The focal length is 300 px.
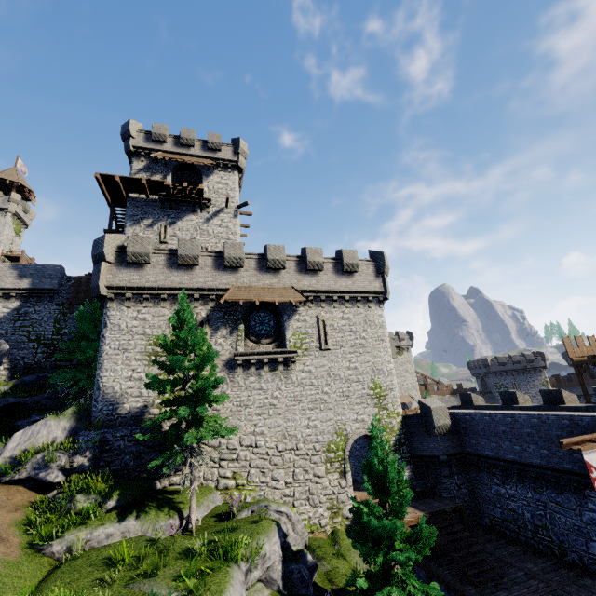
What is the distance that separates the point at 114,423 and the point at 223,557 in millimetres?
10024

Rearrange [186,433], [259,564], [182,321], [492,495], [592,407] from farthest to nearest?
1. [492,495]
2. [592,407]
3. [182,321]
4. [186,433]
5. [259,564]

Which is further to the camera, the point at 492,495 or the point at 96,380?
the point at 492,495

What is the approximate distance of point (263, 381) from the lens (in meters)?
19.4

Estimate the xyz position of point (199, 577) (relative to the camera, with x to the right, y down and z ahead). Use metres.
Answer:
(-3.08, 8.78, 9.35)

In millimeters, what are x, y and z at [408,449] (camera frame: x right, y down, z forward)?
(7730, 10601, 20875)

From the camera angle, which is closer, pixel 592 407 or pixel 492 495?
pixel 592 407

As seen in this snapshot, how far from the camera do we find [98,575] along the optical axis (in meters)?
9.66

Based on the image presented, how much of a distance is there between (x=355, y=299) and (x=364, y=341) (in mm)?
3343

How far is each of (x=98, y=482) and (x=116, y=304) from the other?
9616mm

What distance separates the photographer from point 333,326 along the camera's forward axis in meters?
22.2

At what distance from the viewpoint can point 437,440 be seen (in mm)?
20250

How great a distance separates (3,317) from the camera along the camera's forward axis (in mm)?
27531

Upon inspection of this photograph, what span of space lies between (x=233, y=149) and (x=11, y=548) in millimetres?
31881

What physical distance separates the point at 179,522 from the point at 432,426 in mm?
15949

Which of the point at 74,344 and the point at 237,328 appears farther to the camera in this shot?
the point at 74,344

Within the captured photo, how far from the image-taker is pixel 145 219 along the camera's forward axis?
26.3m

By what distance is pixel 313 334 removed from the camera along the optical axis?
846 inches

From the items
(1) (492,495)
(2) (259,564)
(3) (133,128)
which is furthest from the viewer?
(3) (133,128)

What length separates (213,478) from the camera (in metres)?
16.3

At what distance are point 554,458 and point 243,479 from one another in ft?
53.2

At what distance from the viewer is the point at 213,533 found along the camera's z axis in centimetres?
1230

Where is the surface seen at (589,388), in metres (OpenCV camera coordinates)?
(57.13, 17.82, 58.50)
